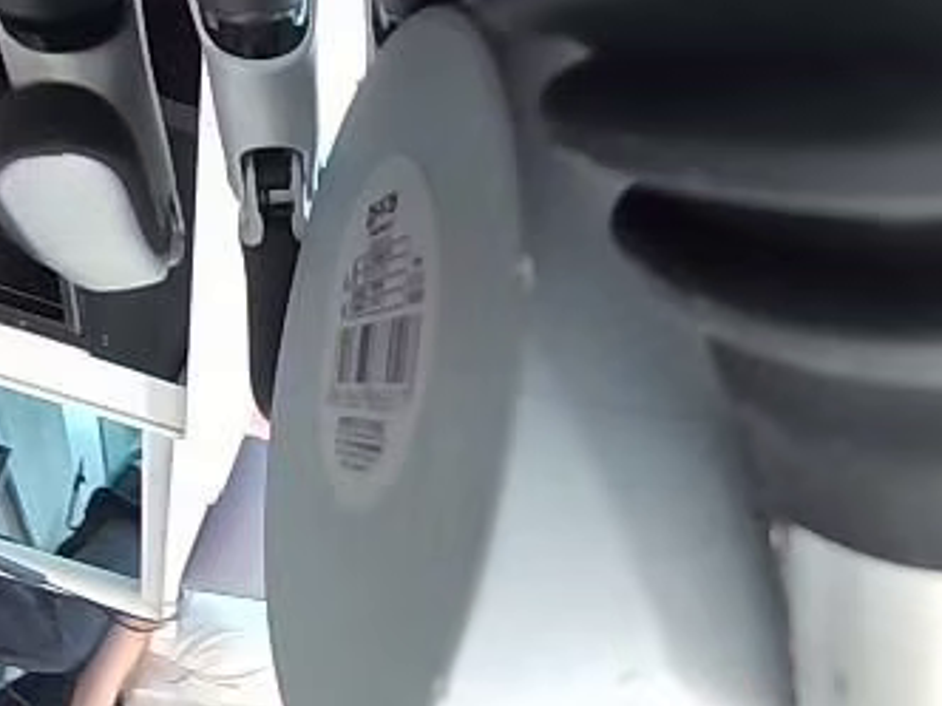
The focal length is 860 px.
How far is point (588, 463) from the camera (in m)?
0.074
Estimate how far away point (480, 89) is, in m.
0.081
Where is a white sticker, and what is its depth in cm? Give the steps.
Position in the image: (378, 350)
Endpoints: (361, 501), (399, 158)
Size in pixels = √((399 - 361)² + (501 - 158)²) = 345 px
Real size ≈ 4.0 cm
Depth = focal length · real size / size in pixels = 860 · 4.0 / 345 = 10.0 cm
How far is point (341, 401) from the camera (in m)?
0.108
